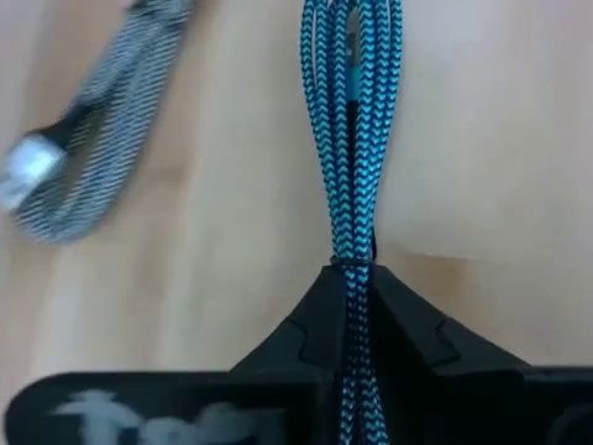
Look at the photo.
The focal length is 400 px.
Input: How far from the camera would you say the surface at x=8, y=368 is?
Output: approximately 13.9 cm
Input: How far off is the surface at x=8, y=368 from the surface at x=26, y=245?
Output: approximately 4.1 cm
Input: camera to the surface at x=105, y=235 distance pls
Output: approximately 13.7 cm
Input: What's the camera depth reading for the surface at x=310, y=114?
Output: approximately 11.4 cm
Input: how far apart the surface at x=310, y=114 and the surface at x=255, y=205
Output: approximately 3.2 cm
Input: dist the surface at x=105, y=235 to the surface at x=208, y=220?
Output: approximately 3.7 cm
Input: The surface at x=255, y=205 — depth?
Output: approximately 12.4 cm
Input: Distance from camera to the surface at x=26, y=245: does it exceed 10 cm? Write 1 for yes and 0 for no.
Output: 1
